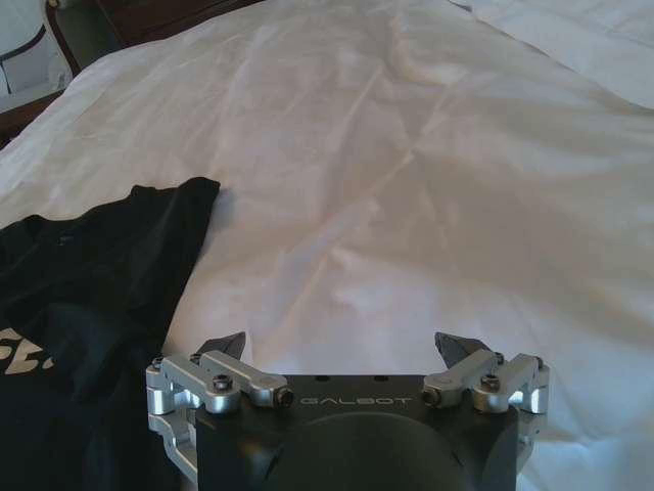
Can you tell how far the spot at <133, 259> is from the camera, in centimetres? Around 41.5 cm.
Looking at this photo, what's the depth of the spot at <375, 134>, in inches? Around 17.2 in.
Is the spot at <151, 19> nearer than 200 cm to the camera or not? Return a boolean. False
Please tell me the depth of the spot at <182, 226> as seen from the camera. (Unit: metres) Around 0.401 m.
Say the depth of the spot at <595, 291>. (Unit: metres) Around 0.216 m.
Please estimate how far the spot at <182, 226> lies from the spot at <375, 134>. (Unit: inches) Around 8.9 in.
